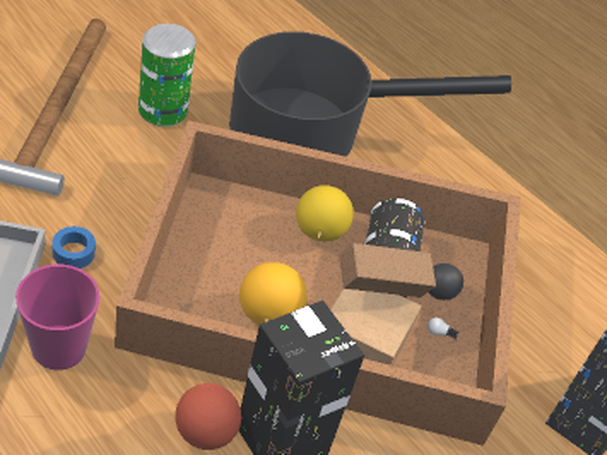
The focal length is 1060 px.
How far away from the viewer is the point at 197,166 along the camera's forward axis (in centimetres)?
131.9

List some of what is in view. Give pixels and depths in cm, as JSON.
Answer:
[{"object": "box", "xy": [298, 389], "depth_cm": 93.8}, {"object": "cup", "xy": [57, 308], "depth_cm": 112.0}, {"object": "pot", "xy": [322, 91], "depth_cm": 145.7}]

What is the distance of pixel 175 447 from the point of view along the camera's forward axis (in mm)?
1065

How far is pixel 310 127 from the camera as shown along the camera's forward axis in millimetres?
1299

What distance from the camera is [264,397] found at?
3.301 feet

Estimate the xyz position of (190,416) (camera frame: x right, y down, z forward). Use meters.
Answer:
(-0.110, 0.185, 1.028)

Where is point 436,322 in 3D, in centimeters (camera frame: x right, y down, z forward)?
(14.5, 10.5, 120.6)

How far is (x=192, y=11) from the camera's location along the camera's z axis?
1556mm

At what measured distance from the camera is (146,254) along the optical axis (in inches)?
44.59

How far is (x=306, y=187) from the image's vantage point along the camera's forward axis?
4.306 feet

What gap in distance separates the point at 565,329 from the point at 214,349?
41.6 cm

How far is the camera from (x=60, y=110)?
1.345 metres
